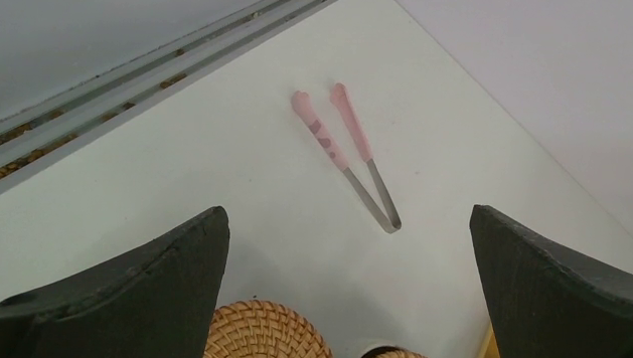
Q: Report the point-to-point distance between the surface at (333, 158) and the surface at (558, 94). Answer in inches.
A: 15.0 inches
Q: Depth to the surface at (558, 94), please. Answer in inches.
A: 24.0 inches
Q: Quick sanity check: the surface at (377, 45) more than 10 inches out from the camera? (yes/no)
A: yes
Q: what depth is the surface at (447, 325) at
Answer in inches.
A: 17.3 inches
